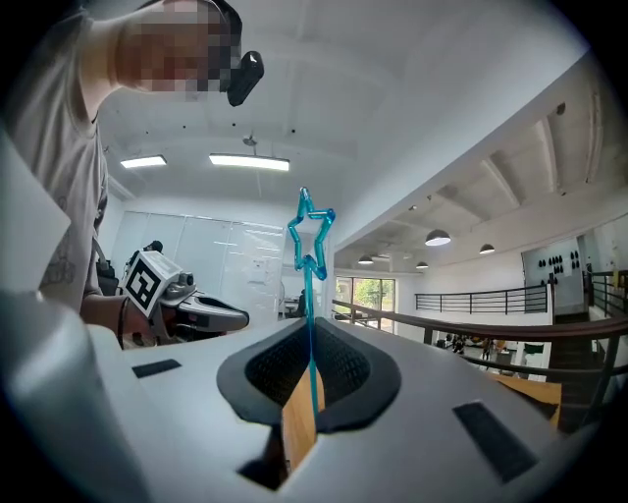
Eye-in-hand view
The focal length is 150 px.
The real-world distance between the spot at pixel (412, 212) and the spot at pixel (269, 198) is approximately 3.96 meters.
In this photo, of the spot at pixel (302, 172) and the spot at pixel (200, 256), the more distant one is the spot at pixel (302, 172).
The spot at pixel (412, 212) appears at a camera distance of 3.87 meters.
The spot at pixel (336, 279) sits 6.04 meters from the camera.
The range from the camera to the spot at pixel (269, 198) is 2.98 meters.
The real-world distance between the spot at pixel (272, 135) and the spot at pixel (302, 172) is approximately 1.03 meters.
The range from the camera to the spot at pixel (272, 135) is 2.15 meters.
